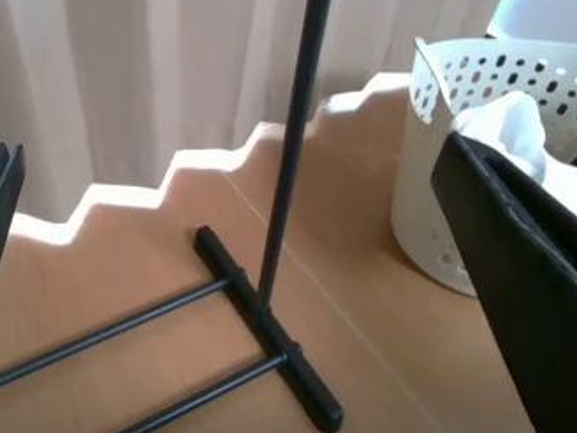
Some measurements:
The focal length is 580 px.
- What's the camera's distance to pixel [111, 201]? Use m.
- 1.110 metres.
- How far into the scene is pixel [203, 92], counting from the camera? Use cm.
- 111.6 centimetres.
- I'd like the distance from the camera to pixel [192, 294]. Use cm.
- 97.5 centimetres.
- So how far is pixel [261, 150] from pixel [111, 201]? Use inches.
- 14.0 inches.
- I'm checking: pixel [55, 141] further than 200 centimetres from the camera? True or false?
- False.
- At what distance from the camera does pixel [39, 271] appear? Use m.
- 0.978 metres.
